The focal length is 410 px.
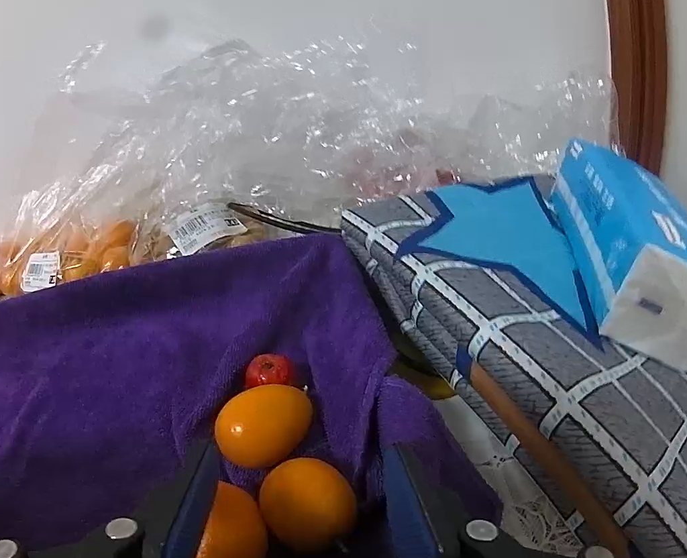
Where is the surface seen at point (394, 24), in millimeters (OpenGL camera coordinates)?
(56, 255, -352)

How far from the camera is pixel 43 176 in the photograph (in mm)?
335

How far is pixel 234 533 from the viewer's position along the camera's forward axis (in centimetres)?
10.2

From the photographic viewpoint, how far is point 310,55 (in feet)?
1.14

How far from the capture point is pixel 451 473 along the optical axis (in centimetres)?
13.3

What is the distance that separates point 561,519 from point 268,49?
412 millimetres

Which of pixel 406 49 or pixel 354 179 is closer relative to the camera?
pixel 354 179

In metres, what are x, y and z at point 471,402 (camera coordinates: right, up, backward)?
(0.058, -0.053, -0.173)

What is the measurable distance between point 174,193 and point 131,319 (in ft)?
0.40

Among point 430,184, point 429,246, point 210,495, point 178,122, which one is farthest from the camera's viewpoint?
point 178,122

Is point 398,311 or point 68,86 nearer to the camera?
point 398,311

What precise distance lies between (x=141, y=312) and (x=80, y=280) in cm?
5.3

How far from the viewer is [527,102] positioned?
0.39m

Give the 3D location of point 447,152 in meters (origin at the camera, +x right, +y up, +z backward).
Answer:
(0.091, 0.112, -0.342)

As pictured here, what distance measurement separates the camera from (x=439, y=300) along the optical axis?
0.574ft

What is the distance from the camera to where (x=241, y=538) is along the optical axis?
4.00 inches

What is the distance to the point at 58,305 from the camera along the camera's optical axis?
0.784 feet

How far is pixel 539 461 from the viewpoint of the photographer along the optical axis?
0.438 ft

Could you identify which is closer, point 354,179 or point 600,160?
point 600,160

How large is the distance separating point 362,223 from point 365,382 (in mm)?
102

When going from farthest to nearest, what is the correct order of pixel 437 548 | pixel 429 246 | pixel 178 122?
pixel 178 122
pixel 429 246
pixel 437 548

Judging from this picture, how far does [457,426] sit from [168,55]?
39.0 cm

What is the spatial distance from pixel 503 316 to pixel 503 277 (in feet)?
0.14
